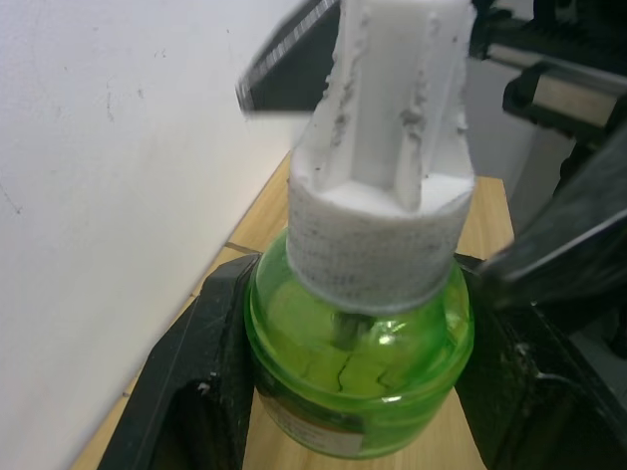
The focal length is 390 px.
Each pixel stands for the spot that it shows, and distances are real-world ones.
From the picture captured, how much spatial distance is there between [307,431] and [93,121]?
229mm

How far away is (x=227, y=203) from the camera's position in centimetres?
41.1

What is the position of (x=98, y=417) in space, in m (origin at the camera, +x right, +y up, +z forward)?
(-0.153, -0.130, 0.277)

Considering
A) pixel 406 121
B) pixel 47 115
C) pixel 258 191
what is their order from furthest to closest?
pixel 258 191
pixel 47 115
pixel 406 121

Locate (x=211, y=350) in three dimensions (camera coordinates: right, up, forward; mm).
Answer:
(-16, -18, 60)

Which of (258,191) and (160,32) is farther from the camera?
(258,191)

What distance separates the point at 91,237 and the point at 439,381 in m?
0.24

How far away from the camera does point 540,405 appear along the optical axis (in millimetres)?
58

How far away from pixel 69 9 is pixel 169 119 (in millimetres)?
98

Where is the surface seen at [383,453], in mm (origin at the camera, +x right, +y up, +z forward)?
(13, -40, 72)

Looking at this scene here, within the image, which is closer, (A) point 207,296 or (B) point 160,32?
(A) point 207,296

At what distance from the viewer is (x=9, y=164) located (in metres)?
0.19

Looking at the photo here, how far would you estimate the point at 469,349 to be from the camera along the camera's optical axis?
0.07 metres

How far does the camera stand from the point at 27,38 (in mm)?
186

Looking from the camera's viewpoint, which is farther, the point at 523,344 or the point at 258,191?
the point at 258,191

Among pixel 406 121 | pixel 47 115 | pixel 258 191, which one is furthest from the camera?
pixel 258 191

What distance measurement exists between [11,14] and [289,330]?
21.0 cm

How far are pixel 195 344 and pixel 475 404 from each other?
50 millimetres

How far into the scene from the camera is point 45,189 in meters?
0.21

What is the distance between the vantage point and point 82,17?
8.32 inches

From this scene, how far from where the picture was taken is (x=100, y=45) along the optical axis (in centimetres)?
22.5

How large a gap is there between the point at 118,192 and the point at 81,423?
0.516 feet

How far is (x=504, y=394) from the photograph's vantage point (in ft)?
0.20
